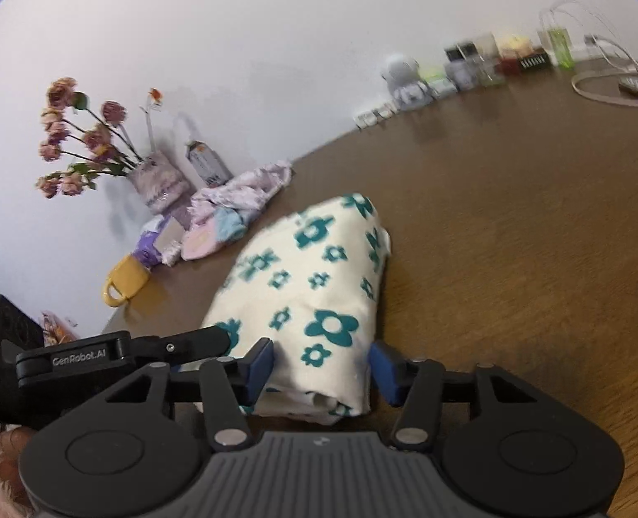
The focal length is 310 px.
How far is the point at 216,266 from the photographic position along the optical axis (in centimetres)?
46.5

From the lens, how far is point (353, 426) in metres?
0.148

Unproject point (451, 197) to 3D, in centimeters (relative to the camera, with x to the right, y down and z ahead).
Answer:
(12.6, -6.0, 27.5)

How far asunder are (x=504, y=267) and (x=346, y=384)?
0.131 meters

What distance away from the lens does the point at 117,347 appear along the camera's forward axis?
135 millimetres

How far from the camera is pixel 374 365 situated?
120 mm

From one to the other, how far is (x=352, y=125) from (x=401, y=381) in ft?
2.406

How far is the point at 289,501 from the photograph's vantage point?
0.038 metres

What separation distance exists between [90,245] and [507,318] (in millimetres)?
1362

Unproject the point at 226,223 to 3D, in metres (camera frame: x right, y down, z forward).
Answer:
(-0.154, -0.060, 0.502)

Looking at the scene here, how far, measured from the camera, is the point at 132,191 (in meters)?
0.875

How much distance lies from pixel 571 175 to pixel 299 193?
0.409 meters

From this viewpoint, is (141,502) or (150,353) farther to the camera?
(150,353)

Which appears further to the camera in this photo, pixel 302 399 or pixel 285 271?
pixel 285 271

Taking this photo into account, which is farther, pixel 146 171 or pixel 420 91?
pixel 146 171

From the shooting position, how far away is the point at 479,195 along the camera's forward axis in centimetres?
25.1

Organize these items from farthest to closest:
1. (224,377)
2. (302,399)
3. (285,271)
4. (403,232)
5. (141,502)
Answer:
(403,232) → (285,271) → (302,399) → (224,377) → (141,502)

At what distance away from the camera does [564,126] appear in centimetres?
25.8

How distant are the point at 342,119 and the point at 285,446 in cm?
76.8

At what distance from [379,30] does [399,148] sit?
1.257ft

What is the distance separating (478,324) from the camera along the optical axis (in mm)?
160

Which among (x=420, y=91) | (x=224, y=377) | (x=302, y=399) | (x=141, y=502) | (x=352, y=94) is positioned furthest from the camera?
(x=352, y=94)

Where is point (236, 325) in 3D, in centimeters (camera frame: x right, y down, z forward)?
(-5.3, 4.2, 19.1)
